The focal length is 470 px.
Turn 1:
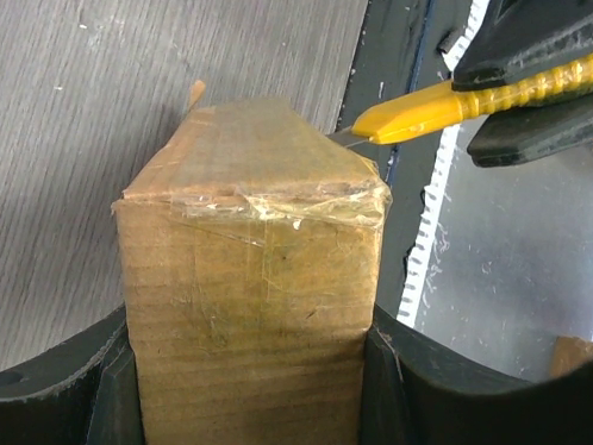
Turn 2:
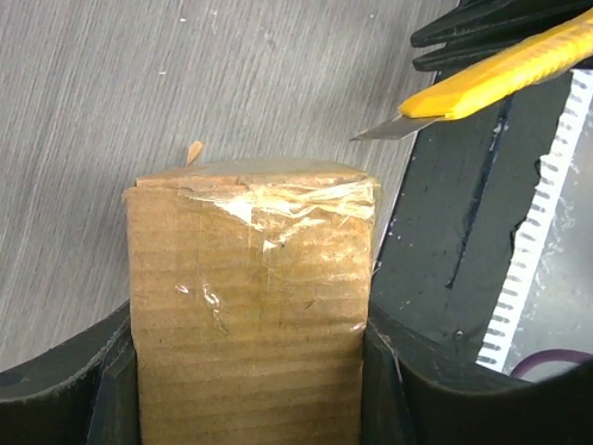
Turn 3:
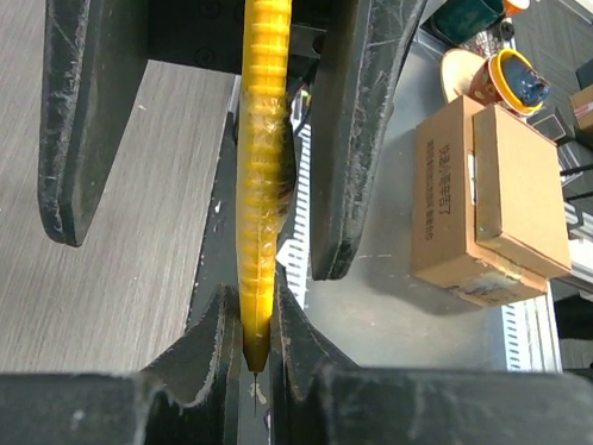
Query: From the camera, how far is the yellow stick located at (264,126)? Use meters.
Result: 0.103 m
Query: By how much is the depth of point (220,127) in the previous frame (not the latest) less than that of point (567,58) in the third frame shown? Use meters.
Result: 3.083 m
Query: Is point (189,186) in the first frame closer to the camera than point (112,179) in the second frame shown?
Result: yes
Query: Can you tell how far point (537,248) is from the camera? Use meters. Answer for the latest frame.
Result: 0.567 m
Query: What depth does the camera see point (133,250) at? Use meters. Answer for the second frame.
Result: 0.089 m
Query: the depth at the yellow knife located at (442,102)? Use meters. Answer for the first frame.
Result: 0.123 m
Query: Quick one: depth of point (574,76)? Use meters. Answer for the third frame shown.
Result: 3.329 m
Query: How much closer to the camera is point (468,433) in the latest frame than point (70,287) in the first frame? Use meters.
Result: 0.200 m
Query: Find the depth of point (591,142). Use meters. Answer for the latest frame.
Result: 3.147 m
